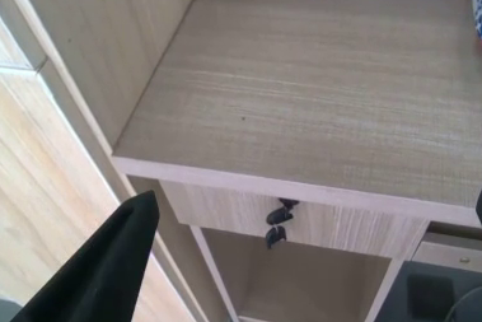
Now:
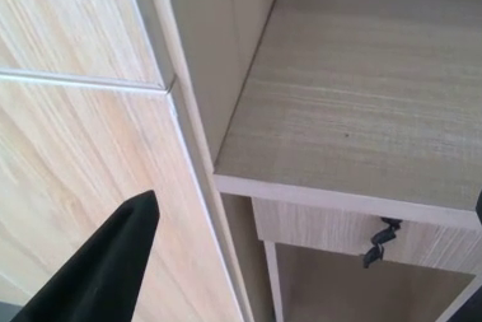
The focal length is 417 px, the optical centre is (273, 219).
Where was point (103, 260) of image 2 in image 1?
on the gripper
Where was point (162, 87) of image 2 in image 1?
[30, 67]
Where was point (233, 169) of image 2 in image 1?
[131, 151]
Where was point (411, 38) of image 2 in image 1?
[322, 28]
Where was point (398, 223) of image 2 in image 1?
[293, 203]
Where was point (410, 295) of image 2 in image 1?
[362, 286]
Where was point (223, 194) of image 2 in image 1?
[130, 176]
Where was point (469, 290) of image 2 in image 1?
[391, 274]
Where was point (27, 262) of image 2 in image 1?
out of view
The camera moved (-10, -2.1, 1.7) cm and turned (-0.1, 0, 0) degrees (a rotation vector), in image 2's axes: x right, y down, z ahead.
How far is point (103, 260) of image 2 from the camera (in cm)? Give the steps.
Match in image 1: it moves with the camera, so can't triangulate
Depth by eye: about 9.9 cm
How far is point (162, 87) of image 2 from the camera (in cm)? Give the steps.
Match in image 1: (30, 67)
Lens distortion: small
With the camera's turn undone = (30, 67) rotated by (0.1, 0, 0) degrees = (30, 66)
Shift in x = 30 - 162 = -132 px
Pixels from centre = 30 - 273 = -243 px
Depth = (focal length * move right - pixels from centre * move ahead) / shift = (417 * (-10) - (-243) * 1.7) / (-132) = (-4170 - (-413.1)) / (-132) = -3756.9 / (-132) = 28.5 cm
